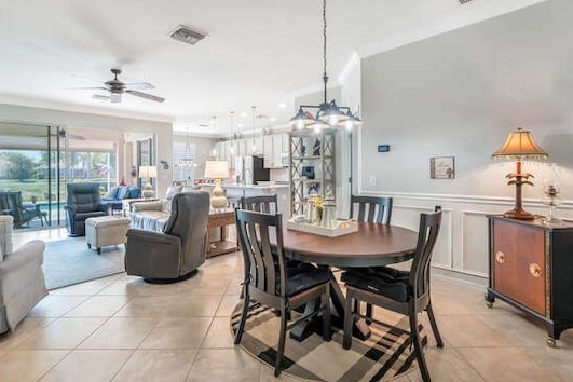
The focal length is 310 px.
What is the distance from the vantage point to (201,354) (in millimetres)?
2088

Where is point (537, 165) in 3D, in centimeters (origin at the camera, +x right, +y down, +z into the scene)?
(228, -23, 290)

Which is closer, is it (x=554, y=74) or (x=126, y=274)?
(x=554, y=74)

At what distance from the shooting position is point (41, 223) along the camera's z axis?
692 cm

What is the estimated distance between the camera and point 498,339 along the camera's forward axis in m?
2.29

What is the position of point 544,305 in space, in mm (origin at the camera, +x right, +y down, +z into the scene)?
(1872, 837, 2288)

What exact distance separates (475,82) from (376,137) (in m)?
1.16

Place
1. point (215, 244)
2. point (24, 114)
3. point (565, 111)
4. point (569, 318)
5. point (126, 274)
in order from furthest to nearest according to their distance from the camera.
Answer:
point (24, 114)
point (215, 244)
point (126, 274)
point (565, 111)
point (569, 318)

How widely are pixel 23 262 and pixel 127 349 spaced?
1140mm

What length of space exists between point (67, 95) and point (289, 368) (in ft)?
22.0

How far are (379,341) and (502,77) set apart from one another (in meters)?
2.71

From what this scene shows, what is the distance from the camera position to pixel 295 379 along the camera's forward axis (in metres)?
1.83

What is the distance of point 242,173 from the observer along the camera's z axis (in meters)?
9.80

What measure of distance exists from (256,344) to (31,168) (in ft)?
23.8

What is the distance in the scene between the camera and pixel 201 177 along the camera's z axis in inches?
440

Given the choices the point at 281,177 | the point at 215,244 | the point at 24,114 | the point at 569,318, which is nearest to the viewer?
the point at 569,318

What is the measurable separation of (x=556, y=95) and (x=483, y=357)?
90.8 inches

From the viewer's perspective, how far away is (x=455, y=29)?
3352 millimetres

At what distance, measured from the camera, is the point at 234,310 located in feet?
9.06

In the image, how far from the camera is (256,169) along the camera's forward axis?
9.07 metres

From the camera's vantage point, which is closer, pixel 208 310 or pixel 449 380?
pixel 449 380

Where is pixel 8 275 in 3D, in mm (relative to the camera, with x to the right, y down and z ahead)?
(-2031, 619, 2243)

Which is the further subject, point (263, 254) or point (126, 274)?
point (126, 274)
